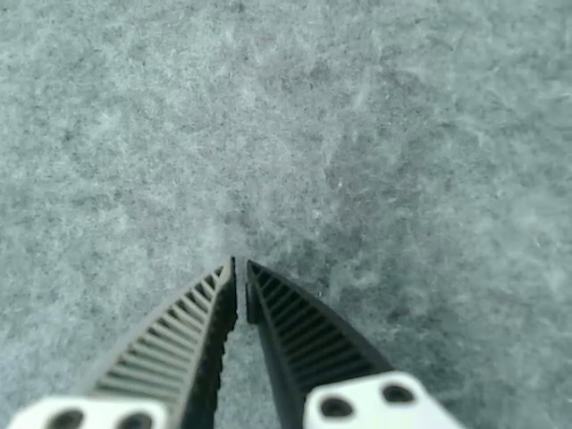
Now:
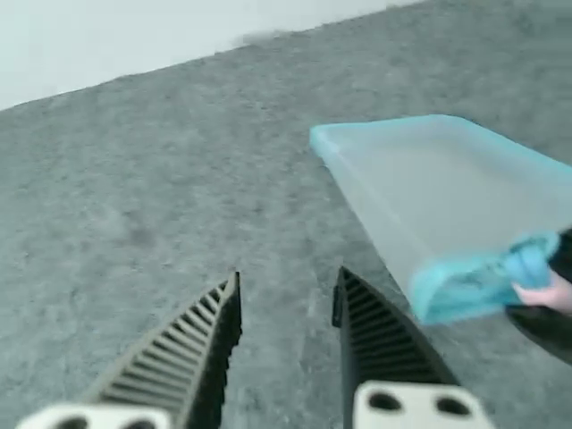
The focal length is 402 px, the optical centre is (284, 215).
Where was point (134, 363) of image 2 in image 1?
on the gripper
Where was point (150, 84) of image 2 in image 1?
out of view
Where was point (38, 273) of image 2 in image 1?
out of view
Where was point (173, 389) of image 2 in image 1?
on the gripper
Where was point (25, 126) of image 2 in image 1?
out of view
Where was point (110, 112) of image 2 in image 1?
out of view
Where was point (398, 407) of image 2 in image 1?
on the gripper
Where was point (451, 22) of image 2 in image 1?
out of view
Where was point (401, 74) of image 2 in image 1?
out of view
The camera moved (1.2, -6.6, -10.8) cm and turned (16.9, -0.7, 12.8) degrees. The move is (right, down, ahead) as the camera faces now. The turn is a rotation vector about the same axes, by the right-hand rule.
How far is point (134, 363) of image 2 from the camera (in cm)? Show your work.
Same point in image 1: it moves with the camera, so can't triangulate
Estimated depth ~ 8.7 cm
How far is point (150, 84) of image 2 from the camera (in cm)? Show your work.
Same point in image 1: out of view, so can't triangulate
Estimated depth ~ 42.4 cm
